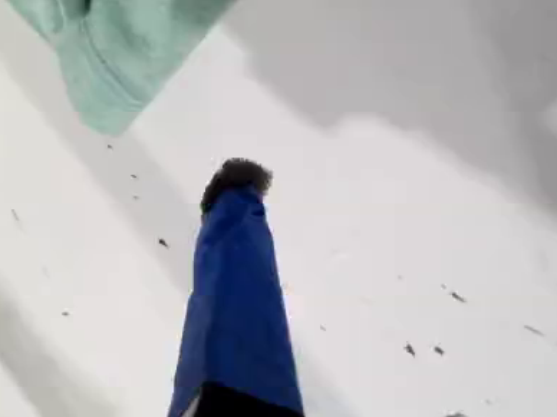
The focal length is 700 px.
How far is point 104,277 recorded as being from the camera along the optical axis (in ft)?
0.841

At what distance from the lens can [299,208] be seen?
0.198 meters

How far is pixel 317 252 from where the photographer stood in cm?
20.1

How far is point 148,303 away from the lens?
9.82 inches
